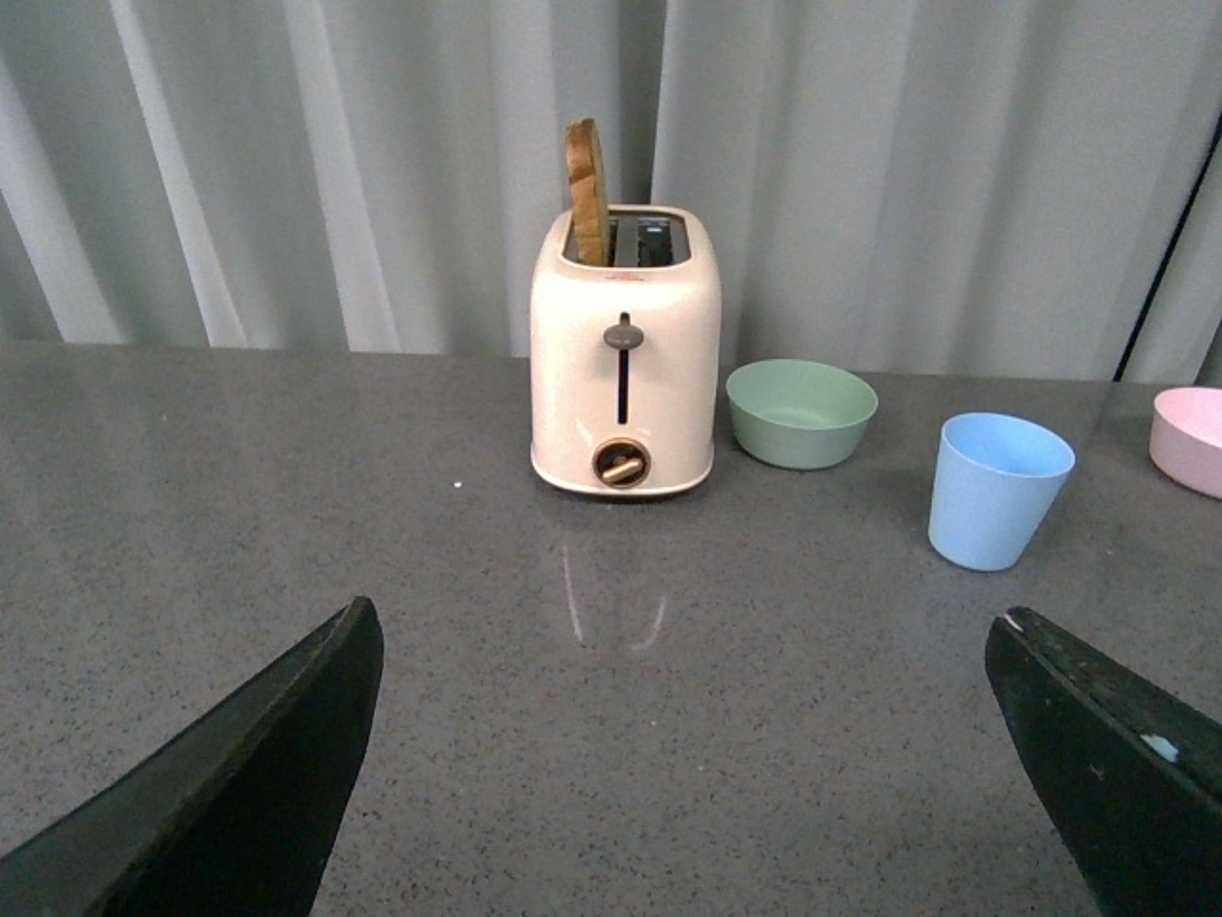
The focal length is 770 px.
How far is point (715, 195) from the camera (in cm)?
68.2
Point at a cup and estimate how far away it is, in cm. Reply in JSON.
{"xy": [986, 486], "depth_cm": 45.9}
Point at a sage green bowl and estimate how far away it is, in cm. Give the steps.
Location: (799, 411)
Opposite edges: (732, 414), (873, 414)
Apparent size = 873 − 732 = 141 px
Physical size ≈ 11.3 cm
Distance from the camera = focal length × physical size / apparent size = 770 × 11.3 / 141 = 61.7 cm
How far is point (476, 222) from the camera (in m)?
0.73
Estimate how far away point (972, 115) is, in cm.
63.3
